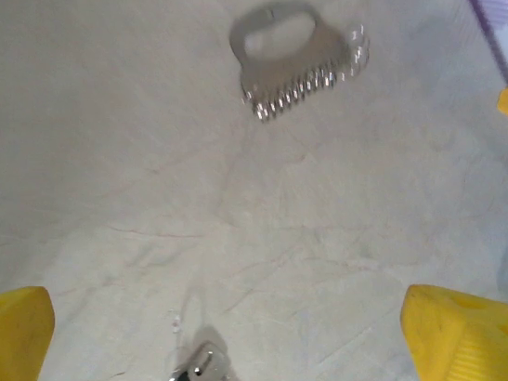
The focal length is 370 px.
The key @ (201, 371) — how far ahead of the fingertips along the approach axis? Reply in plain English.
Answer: Measured along the approach axis, the fingertips are short of the key @ (201, 371) by 7.0 centimetres.
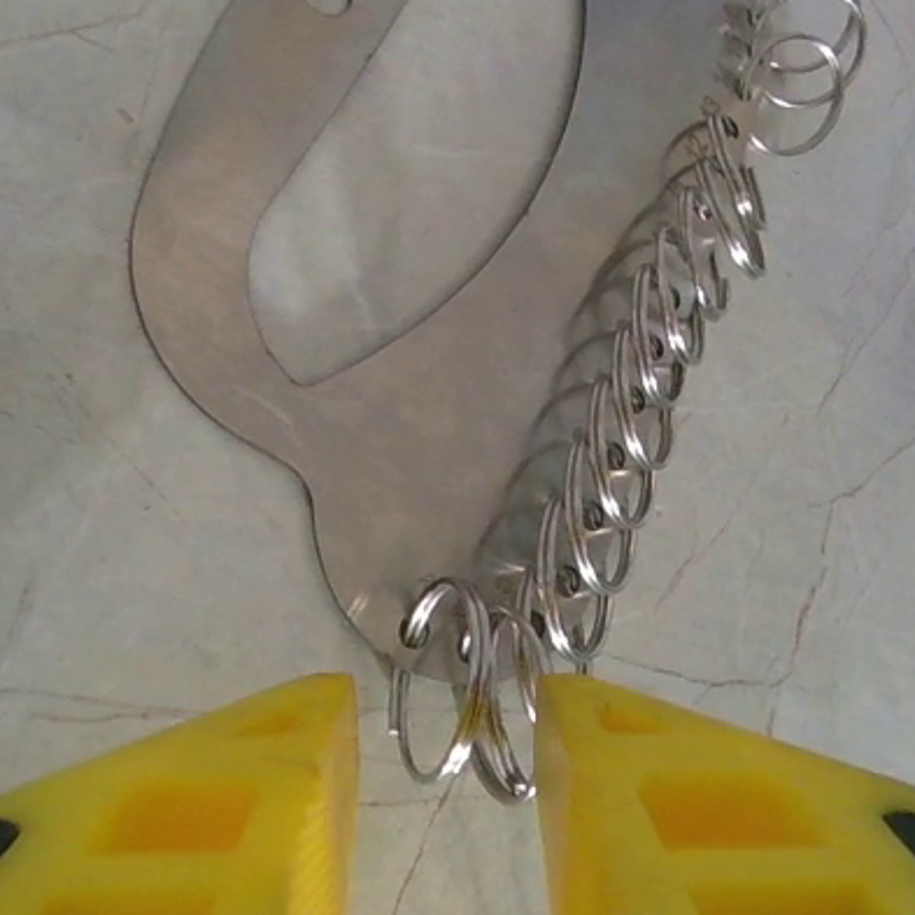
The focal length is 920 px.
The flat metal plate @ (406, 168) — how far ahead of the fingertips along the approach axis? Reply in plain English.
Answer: Measured along the approach axis, the fingertips are short of the flat metal plate @ (406, 168) by 6.4 centimetres.
